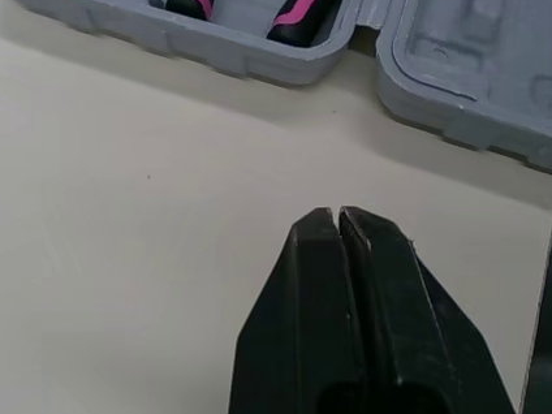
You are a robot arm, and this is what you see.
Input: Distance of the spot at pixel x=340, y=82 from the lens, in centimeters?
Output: 15.9 centimeters
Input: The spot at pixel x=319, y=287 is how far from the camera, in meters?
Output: 0.069 meters
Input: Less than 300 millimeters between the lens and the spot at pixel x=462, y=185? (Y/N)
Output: Y
